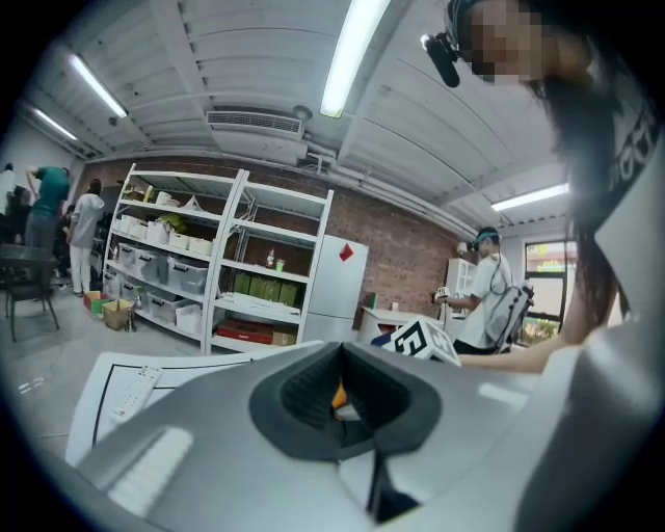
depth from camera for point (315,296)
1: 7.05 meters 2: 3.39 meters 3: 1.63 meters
3

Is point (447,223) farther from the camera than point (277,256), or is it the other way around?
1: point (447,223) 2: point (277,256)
1

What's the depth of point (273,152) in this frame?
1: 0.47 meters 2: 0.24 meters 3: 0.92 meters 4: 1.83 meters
4

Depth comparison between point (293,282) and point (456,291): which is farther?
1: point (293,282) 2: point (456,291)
2

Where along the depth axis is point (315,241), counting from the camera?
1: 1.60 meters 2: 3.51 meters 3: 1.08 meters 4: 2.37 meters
1

